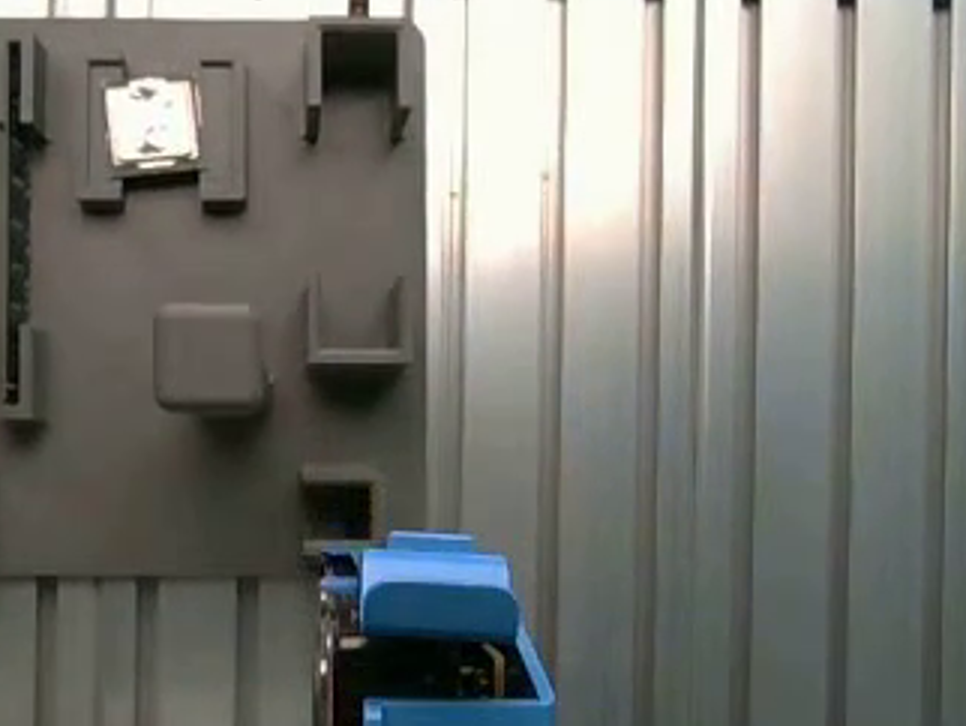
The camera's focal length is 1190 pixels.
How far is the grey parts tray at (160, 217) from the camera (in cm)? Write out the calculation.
Physical size ≈ 21.6 cm
Edge pixels: (159, 22), (159, 574)
Apparent size = 574 − 22 = 552 px
Distance from the camera = focal length × physical size ÷ apparent size = 1190 × 21.6 ÷ 552 = 46.6 cm
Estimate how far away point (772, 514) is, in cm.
48.1
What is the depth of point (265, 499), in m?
0.468
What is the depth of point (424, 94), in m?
0.470
